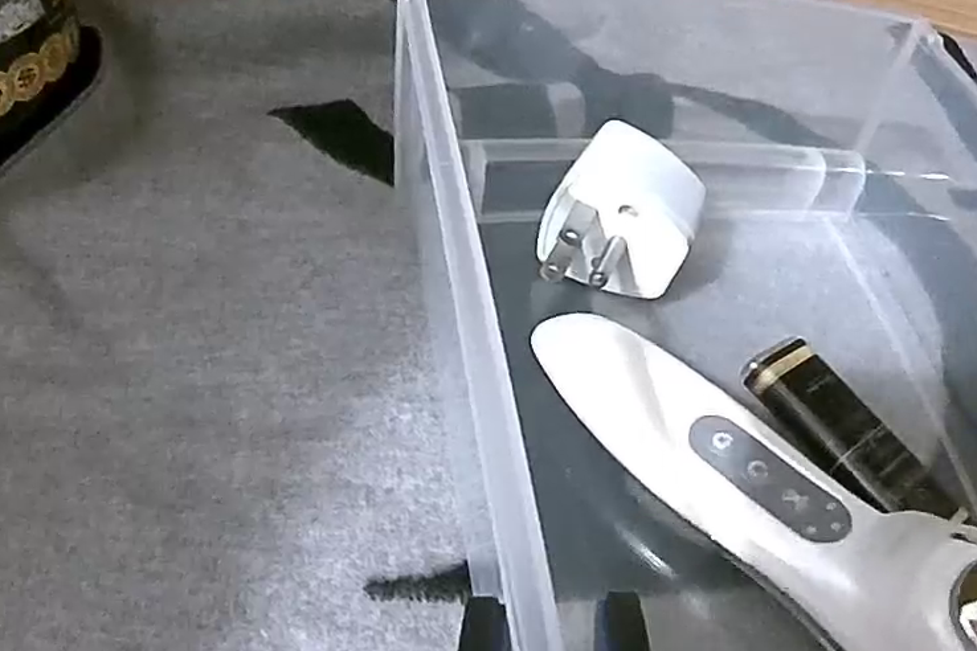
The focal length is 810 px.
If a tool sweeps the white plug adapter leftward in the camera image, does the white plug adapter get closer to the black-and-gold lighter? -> no
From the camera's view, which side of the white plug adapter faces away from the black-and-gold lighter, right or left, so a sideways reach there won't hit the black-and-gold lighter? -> left
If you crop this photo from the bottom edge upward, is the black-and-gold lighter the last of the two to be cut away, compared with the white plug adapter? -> no
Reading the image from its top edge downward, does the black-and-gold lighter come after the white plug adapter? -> yes
